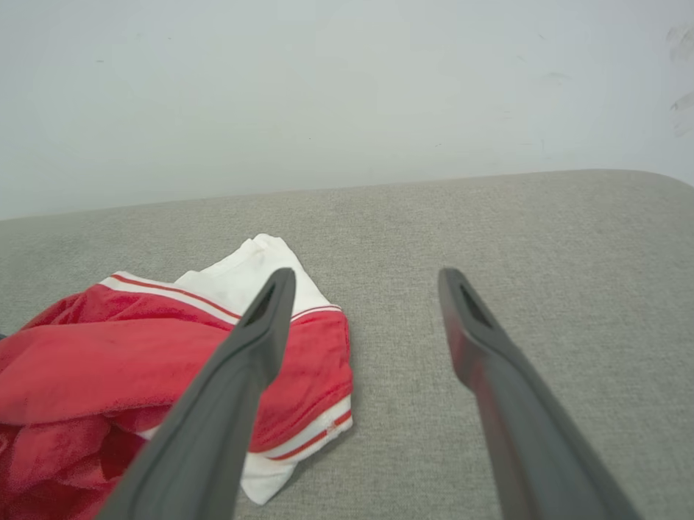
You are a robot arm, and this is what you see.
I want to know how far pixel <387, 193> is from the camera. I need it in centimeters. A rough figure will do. roughly 41 centimeters
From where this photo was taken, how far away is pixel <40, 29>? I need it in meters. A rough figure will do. roughly 0.50 meters
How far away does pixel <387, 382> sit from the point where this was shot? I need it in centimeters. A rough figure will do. roughly 22 centimeters
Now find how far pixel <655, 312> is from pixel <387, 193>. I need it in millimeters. roughly 271 millimeters
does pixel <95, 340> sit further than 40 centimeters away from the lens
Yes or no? no
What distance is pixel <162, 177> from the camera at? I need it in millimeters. roughly 630 millimeters
